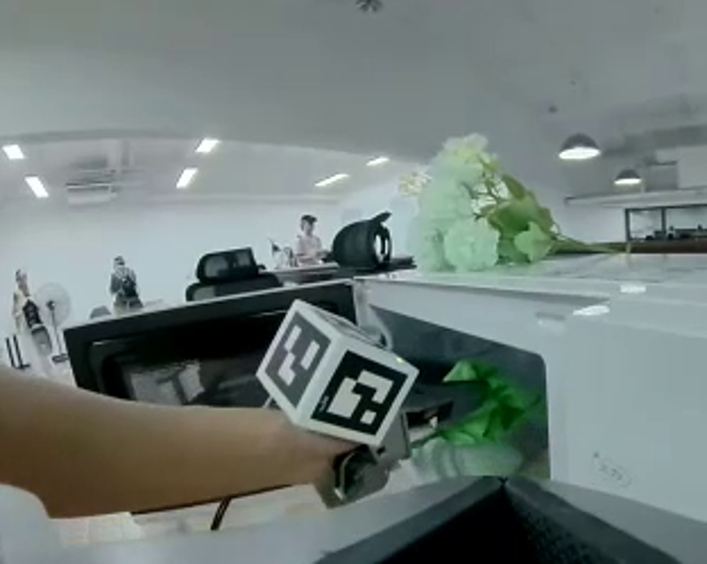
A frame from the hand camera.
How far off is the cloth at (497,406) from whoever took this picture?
Depth: 13 in.
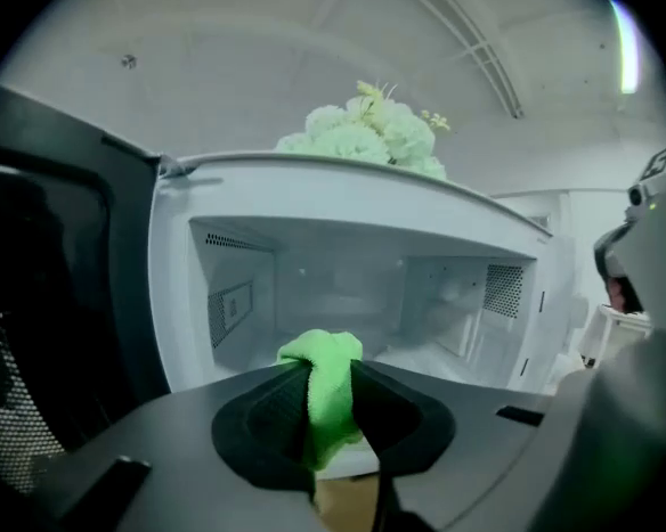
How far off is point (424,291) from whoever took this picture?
Depth: 13 in.
